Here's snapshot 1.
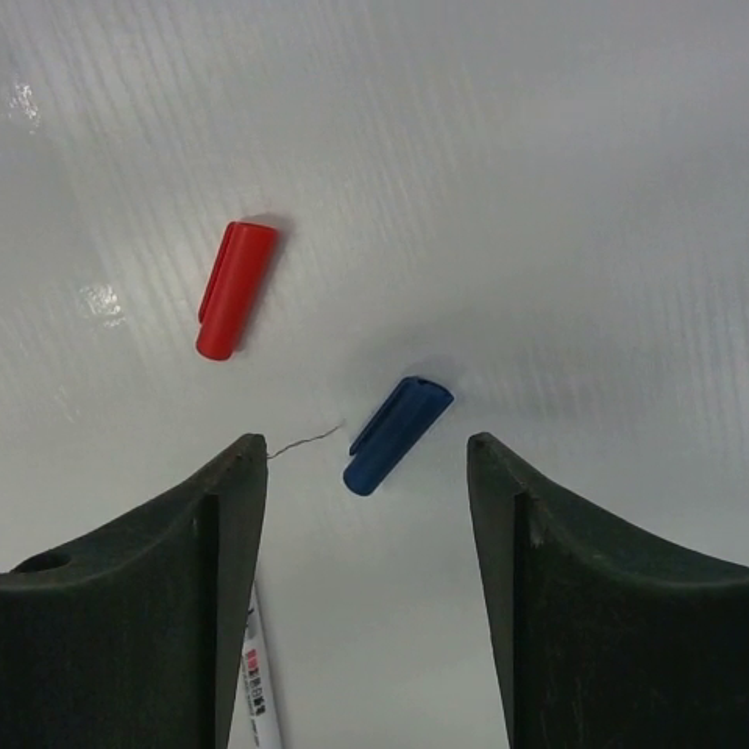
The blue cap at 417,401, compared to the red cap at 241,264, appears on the right side in the image.
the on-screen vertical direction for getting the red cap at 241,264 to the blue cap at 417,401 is down
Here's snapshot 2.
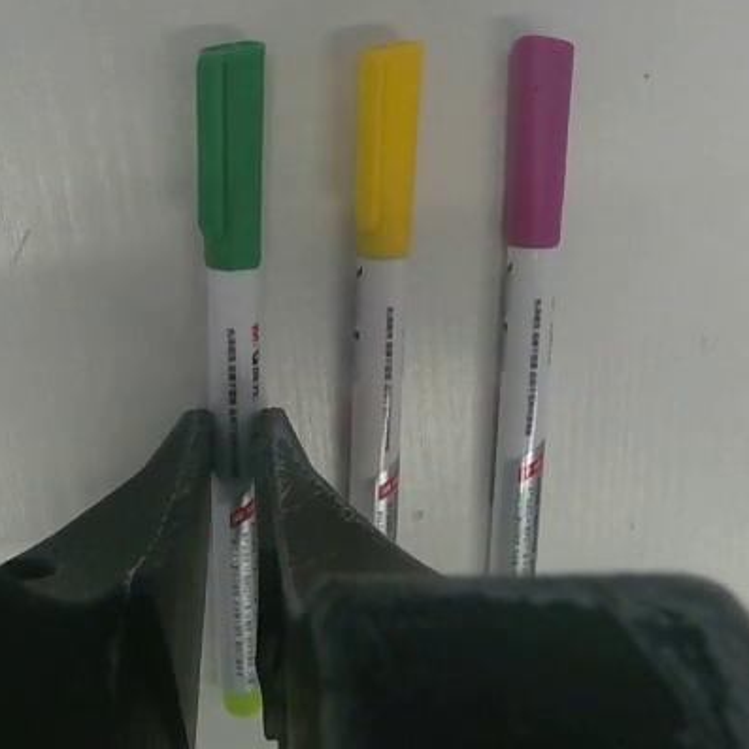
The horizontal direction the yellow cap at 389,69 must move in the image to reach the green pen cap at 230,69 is left.
